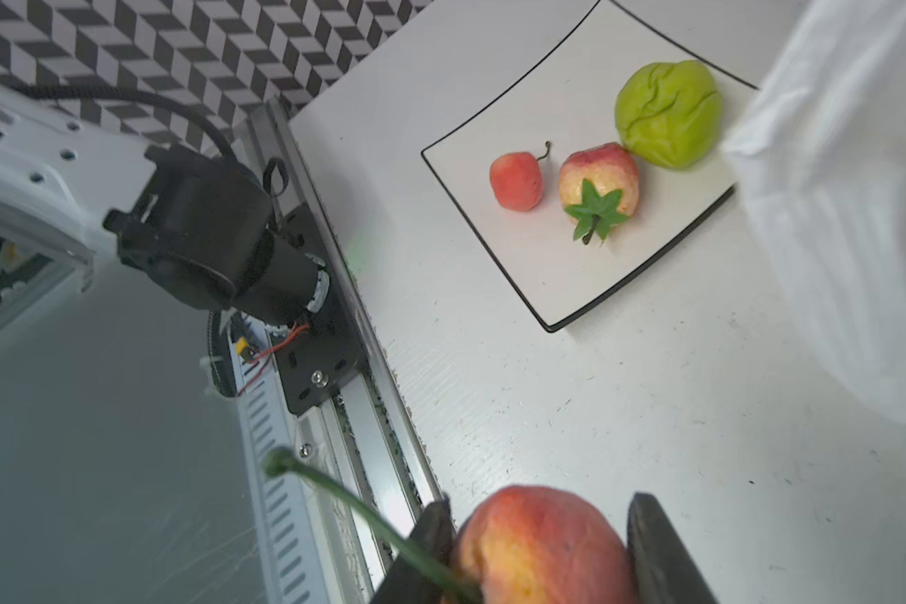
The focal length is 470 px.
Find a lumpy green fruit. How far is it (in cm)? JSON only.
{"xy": [668, 112], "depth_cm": 30.8}
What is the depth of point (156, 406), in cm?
41.4
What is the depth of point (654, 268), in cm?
31.3
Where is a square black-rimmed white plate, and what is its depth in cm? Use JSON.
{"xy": [532, 265], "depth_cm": 34.6}
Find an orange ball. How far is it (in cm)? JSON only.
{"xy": [518, 178], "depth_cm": 35.0}
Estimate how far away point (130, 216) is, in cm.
27.1
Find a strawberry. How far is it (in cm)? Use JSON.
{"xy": [598, 178], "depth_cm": 31.4}
